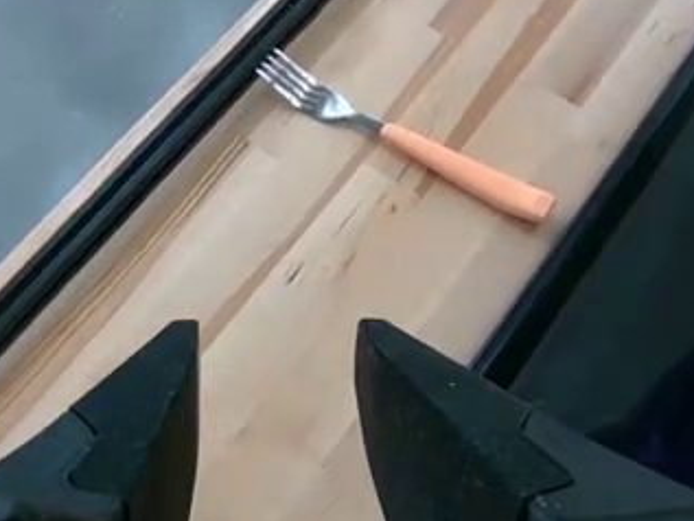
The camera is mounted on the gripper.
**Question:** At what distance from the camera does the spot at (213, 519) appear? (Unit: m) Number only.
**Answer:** 0.364

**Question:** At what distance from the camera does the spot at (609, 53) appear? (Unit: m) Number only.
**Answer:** 0.495

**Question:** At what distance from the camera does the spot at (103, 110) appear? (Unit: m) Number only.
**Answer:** 1.492

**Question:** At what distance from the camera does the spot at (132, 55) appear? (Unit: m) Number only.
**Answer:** 1.556

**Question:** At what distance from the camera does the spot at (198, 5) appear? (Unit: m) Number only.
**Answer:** 1.618

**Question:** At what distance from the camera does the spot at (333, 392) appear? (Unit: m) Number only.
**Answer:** 0.394

